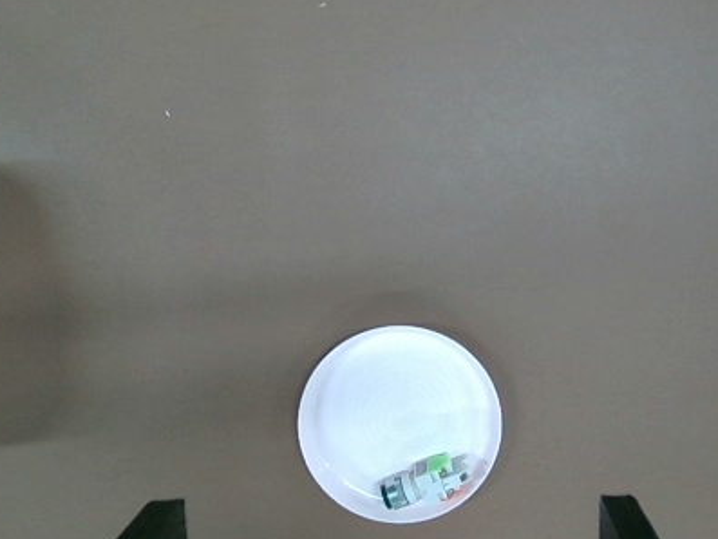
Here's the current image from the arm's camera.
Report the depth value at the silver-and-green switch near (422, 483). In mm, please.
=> Approx. 631 mm
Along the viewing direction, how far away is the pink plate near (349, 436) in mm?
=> Approx. 655 mm
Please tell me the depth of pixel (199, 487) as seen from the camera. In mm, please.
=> Approx. 677 mm
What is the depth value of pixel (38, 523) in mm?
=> Approx. 695 mm
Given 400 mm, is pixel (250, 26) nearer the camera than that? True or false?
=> False
